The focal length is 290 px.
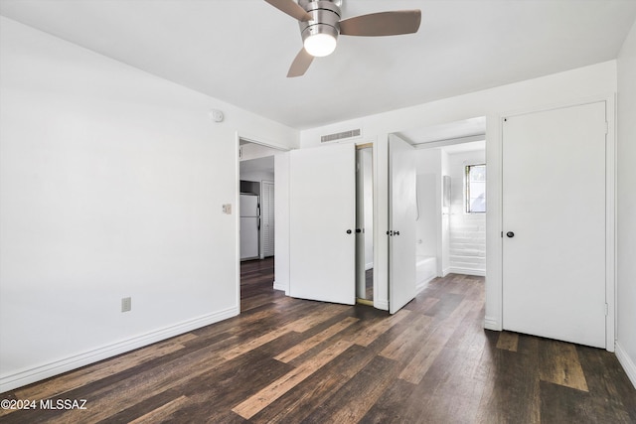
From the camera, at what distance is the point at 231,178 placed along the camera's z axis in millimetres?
3293

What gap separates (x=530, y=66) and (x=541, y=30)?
0.54 m

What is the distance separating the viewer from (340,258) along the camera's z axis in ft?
12.0

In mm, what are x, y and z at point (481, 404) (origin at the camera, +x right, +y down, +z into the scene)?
(984, 1161, 1725)

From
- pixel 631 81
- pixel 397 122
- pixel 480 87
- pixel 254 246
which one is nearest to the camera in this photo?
pixel 631 81

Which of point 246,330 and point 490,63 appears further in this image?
point 246,330

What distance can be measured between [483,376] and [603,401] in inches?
25.0

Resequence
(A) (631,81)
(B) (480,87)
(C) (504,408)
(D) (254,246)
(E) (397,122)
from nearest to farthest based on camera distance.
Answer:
(C) (504,408)
(A) (631,81)
(B) (480,87)
(E) (397,122)
(D) (254,246)

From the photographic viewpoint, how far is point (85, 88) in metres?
2.23

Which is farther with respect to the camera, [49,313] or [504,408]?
[49,313]

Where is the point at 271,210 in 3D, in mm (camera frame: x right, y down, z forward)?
(-1275, -55, 7902)

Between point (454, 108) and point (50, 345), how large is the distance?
408 centimetres

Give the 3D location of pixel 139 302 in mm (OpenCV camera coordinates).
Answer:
(-1570, 796, 2521)

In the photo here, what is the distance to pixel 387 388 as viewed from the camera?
6.21ft

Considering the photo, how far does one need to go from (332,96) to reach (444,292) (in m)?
3.12

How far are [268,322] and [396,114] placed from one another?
2808 millimetres

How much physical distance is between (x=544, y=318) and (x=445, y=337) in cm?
90

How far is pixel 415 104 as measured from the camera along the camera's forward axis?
329 centimetres

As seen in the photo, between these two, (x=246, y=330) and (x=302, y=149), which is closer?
(x=246, y=330)

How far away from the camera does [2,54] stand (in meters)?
1.88

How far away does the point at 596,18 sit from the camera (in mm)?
1842

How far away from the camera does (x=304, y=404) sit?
1.74 metres

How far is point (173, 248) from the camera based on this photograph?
277 cm
